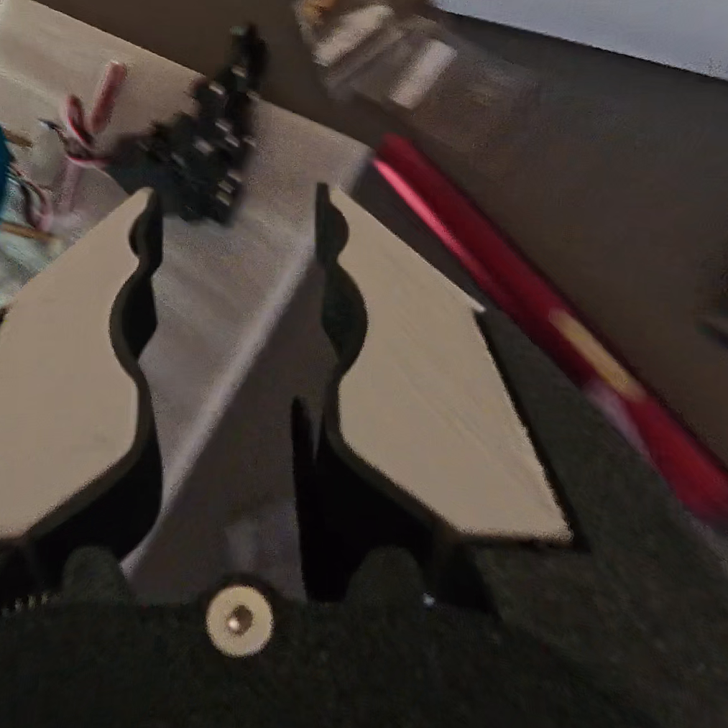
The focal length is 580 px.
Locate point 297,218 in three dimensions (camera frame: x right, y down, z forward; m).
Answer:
(-0.032, -0.068, 0.257)

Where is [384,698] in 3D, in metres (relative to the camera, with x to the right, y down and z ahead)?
(0.000, 0.026, 0.054)

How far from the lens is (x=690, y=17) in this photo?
0.602 ft

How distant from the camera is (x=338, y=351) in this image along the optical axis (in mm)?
112

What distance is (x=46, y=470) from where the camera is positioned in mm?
66

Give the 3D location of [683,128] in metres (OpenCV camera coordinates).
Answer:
(0.108, -0.085, 0.216)

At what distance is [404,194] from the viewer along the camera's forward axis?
230 millimetres

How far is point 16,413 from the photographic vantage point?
7.1 centimetres

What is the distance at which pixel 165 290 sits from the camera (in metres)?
0.278

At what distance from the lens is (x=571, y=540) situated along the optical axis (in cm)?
7.2

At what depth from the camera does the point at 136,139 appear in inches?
9.11

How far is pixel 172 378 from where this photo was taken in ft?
0.906
